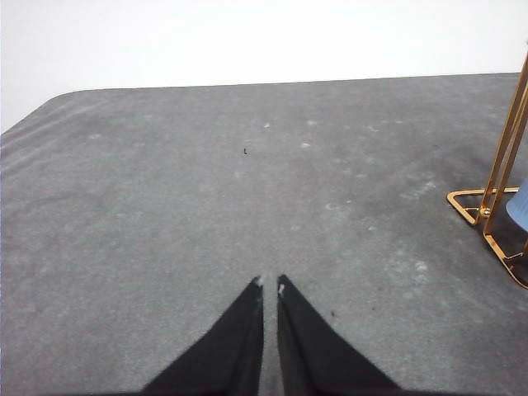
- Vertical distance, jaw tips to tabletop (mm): 117
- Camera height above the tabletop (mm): 210
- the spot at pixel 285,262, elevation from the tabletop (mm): 0
